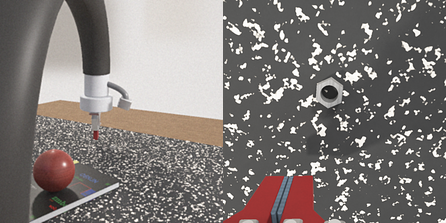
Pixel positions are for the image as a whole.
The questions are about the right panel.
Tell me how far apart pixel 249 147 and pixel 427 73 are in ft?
0.348

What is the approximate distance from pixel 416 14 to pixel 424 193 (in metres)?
0.101

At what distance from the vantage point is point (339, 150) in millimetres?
116

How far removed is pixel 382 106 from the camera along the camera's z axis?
107 millimetres

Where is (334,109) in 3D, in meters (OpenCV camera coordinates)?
(0.000, -0.001, 0.108)

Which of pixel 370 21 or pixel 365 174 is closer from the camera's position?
pixel 370 21

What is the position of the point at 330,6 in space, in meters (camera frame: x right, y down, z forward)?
(-0.002, -0.048, 0.092)

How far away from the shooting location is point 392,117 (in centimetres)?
10.8

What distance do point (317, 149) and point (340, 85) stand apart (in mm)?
41

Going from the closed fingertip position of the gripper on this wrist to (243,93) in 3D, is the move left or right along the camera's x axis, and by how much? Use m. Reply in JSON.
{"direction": "left", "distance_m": 0.026}

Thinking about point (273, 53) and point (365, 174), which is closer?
point (273, 53)

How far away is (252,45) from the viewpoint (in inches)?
3.91

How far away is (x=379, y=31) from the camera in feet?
0.311

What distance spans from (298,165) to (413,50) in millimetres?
89

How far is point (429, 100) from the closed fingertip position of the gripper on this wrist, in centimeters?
8.4

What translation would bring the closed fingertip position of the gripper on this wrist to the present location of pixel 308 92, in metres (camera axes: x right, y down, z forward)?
(0.009, -0.047, 0.006)

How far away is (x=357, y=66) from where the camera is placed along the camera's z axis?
0.330ft

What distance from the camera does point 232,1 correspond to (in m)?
0.093

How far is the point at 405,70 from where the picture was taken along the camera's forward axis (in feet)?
0.328

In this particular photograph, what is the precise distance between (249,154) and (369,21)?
0.325 ft

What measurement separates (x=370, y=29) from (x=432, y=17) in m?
0.028

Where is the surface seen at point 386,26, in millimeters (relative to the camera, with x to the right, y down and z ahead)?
(24, -40, 94)

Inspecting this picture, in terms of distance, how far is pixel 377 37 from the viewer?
0.096 metres
